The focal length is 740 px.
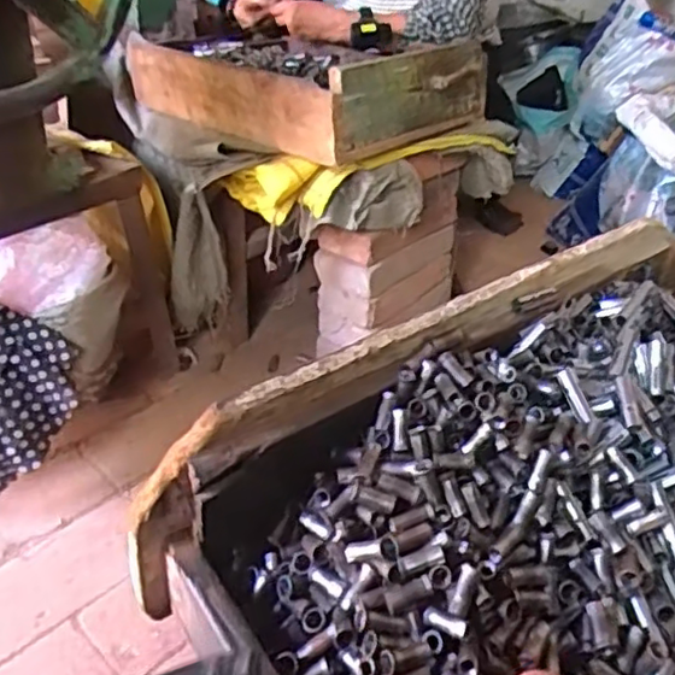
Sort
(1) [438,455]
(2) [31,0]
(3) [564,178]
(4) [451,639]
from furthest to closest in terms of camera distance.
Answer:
(3) [564,178]
(2) [31,0]
(1) [438,455]
(4) [451,639]

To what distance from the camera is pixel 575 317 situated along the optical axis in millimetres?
544

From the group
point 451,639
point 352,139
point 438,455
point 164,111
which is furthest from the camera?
point 164,111

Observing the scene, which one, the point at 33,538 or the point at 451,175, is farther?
the point at 451,175

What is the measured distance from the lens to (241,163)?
3.312ft

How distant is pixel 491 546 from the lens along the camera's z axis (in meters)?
0.434

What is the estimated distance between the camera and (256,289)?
1.299 m

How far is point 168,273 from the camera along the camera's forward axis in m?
1.281

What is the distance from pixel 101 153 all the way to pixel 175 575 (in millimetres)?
745

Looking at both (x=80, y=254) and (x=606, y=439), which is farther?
(x=80, y=254)

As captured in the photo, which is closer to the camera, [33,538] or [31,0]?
[31,0]

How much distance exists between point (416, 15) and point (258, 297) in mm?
572

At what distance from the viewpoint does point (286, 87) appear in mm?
945

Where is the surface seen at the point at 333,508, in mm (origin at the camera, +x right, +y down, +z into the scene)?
(0, 96, 451)

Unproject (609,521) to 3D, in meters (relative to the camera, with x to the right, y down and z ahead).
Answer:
(0.166, 0.111, 0.456)

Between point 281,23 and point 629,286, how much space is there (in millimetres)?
975

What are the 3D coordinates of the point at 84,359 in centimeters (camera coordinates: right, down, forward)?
(-30.5, 2.2, 97.6)

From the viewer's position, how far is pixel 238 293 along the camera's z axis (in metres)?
1.295

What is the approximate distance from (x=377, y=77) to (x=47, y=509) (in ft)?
2.329

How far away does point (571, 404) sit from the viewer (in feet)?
1.604

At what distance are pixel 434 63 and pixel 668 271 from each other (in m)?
0.533

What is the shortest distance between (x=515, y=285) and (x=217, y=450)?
24.8 cm

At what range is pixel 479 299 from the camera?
52.7 cm
